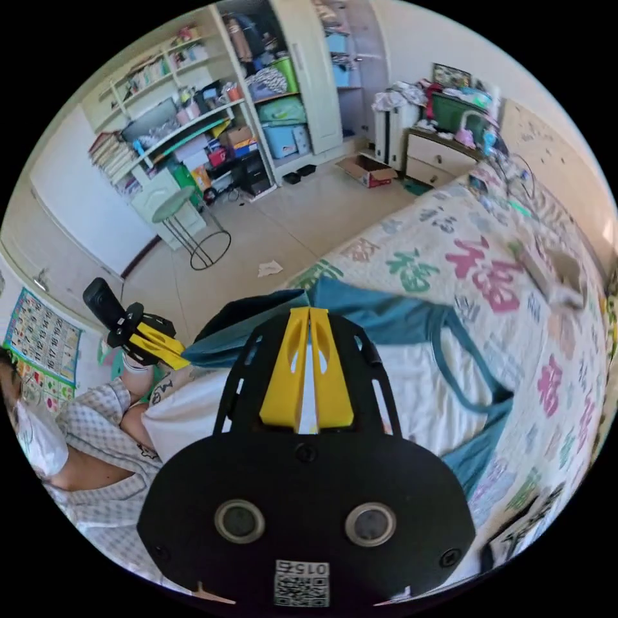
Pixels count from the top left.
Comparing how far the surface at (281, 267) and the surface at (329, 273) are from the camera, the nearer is the surface at (329, 273).
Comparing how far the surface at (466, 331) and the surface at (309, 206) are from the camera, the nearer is the surface at (466, 331).
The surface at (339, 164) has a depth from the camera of 1.225 m.
